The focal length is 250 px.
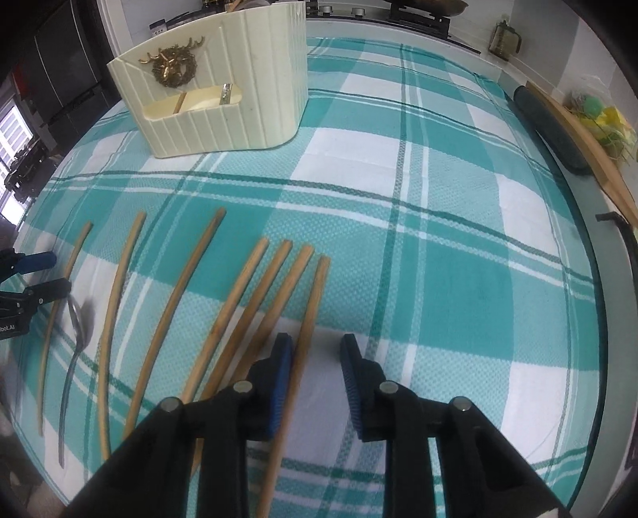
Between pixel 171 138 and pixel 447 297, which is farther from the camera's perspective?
pixel 171 138

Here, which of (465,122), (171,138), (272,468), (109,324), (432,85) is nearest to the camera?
(272,468)

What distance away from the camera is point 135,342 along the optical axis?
0.120 metres

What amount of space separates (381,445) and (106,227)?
0.854ft

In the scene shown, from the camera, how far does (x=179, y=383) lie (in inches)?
4.39

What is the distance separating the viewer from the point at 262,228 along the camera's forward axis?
0.149m

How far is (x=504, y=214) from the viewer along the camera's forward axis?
0.153 meters

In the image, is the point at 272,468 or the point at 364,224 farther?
the point at 364,224

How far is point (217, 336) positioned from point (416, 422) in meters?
0.103

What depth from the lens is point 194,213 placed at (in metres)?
0.156

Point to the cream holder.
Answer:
(223, 92)

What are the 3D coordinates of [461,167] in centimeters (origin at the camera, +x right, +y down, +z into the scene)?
(13.0, -9.6, 17.3)

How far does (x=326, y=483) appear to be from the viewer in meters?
0.091

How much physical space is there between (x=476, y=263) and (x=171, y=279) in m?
0.198

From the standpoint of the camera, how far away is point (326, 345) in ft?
0.397

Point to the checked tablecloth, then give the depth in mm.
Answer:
(439, 279), 134 mm

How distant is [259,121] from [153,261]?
0.127m

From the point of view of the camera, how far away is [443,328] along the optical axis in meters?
0.122

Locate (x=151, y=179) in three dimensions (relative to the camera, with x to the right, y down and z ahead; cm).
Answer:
(-14.9, -8.9, 17.5)
